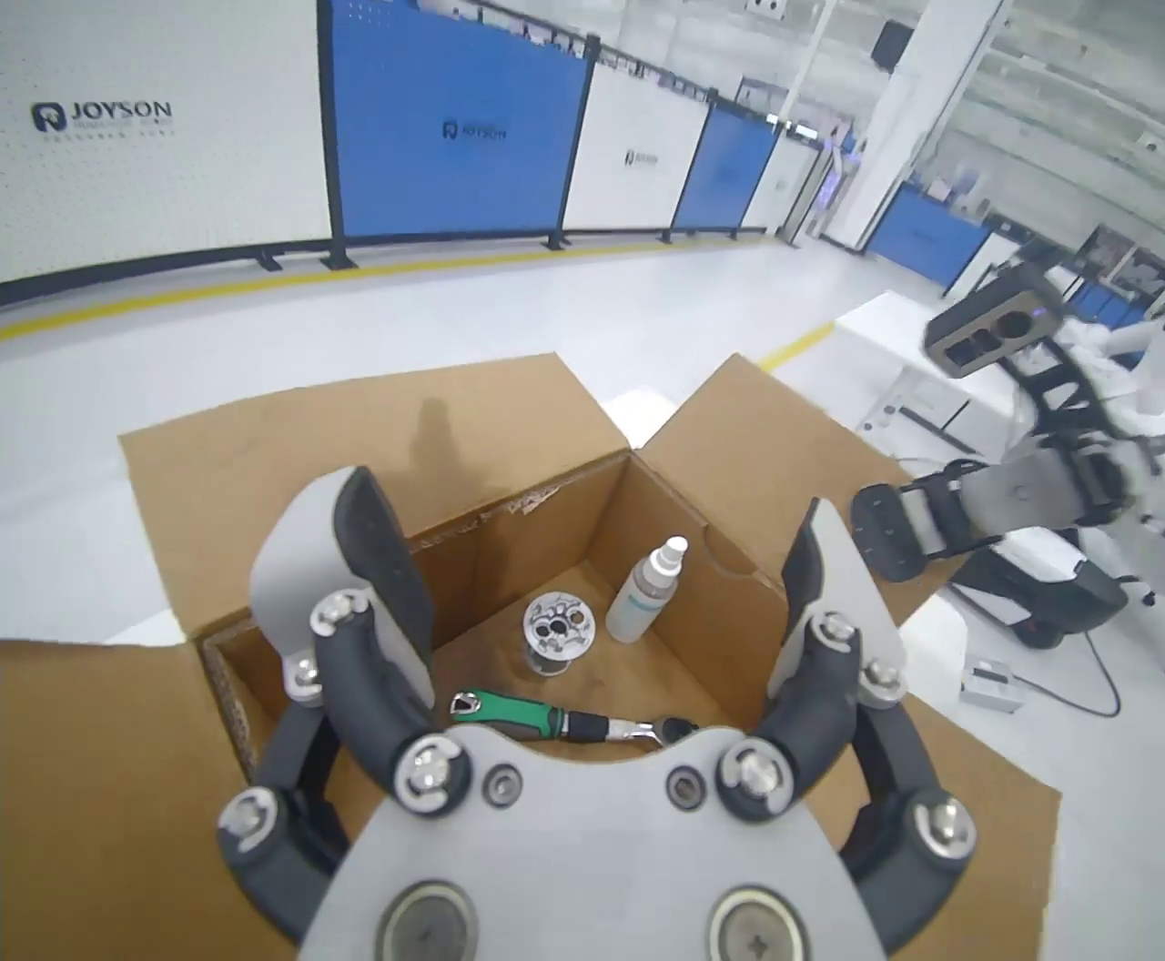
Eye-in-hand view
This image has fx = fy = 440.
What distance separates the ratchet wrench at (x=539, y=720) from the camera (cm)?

32.8cm

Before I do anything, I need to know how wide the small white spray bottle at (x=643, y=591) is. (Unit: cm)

3.8cm

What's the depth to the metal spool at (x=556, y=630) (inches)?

13.9in

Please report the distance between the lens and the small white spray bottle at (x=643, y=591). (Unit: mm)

353mm

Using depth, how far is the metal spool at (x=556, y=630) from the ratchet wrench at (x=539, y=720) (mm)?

67mm

